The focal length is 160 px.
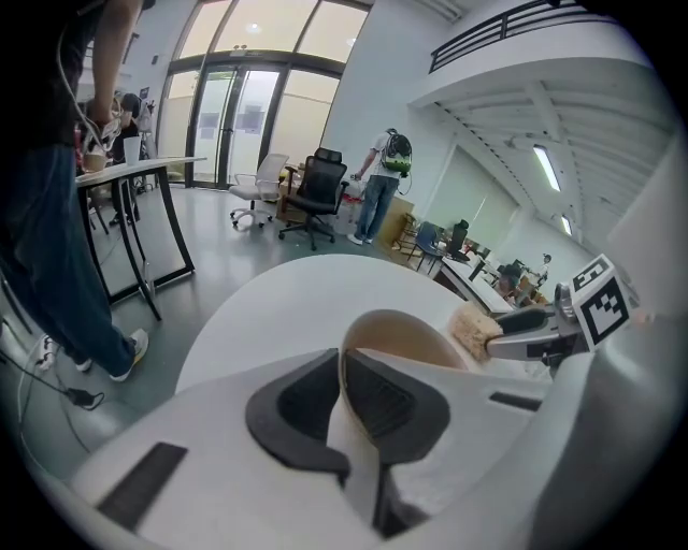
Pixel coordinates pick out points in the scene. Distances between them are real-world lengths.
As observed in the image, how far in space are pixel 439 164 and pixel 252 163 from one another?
350.4 centimetres

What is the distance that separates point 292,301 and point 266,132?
3.226 meters

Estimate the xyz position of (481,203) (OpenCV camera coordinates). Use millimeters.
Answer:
(3520, -1727, 3173)

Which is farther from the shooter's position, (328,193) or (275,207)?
(275,207)

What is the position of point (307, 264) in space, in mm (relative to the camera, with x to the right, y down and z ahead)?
(-54, -11, 252)

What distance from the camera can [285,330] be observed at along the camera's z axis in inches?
6.05

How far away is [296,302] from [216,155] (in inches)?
137.77

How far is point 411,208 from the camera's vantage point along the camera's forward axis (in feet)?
9.747

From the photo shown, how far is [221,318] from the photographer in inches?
5.35

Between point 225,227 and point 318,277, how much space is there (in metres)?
1.877

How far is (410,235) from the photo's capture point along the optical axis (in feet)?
10.207

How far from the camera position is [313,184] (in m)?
1.758

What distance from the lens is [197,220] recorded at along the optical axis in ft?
4.834

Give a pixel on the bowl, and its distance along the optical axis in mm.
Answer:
(404,335), 134 mm

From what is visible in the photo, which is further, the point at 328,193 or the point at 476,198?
the point at 476,198

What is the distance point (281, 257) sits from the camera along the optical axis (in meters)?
1.405

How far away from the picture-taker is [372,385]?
8.2 cm

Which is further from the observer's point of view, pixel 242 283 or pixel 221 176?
pixel 221 176
